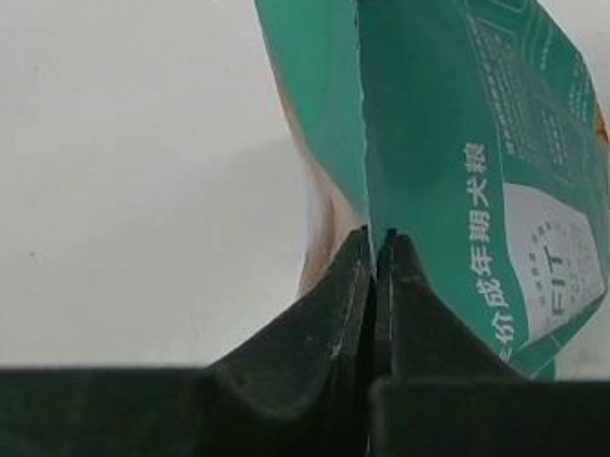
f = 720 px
Input: I'm wondering how far the spot at pixel <79, 230> is from the green bag at <454, 97>. Answer in centimeters.
Output: 42.6 cm
Input: In this picture, how far from the camera is the spot at pixel <412, 40> in centimeters?
Output: 18.3 cm
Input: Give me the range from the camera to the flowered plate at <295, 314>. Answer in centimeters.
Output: not visible
